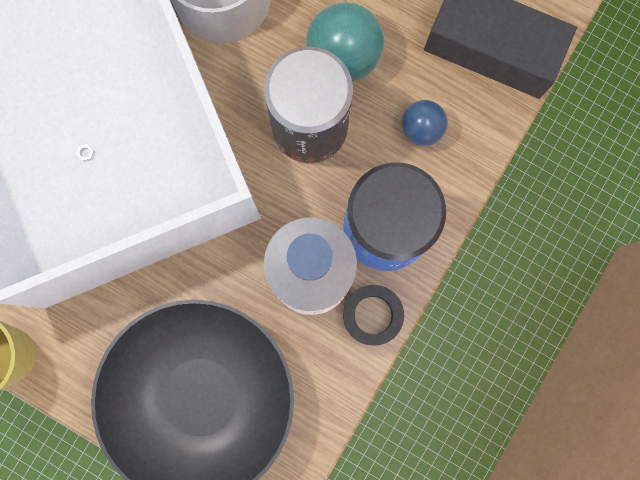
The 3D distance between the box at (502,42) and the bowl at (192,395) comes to 39 cm.
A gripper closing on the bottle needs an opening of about 7 cm.
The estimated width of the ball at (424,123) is 4 cm.
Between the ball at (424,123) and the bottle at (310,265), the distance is 22 cm.
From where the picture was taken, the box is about 74 cm away.
